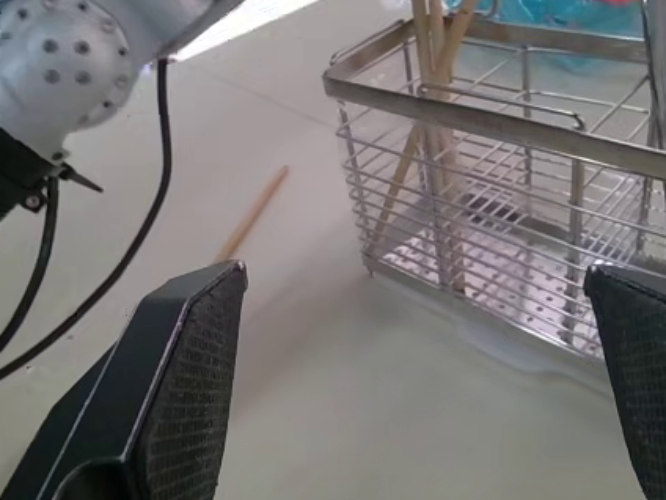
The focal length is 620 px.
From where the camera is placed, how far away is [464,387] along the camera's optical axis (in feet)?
1.066

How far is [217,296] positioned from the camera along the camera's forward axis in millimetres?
88

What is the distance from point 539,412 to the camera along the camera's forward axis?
304mm

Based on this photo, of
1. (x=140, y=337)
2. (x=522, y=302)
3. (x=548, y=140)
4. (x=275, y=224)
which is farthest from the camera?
(x=275, y=224)

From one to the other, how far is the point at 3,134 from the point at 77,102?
0.032 m

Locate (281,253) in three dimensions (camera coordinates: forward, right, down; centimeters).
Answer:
(44.0, -3.6, 0.3)

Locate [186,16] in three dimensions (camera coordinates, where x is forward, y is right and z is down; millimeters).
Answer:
(263, -63, -100)

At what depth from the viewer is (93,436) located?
0.196 feet

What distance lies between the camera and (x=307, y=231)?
45.5 centimetres

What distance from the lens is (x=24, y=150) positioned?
257 millimetres

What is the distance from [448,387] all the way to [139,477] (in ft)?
0.930

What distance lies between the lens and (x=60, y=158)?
273mm

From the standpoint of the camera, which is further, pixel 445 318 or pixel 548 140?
pixel 445 318

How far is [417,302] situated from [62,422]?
1.073 feet

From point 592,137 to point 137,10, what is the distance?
0.619 feet

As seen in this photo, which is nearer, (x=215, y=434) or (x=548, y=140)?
(x=215, y=434)

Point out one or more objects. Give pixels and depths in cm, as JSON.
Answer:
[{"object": "metal spoon", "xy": [658, 68], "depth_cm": 24.8}]

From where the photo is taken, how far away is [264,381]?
1.157ft
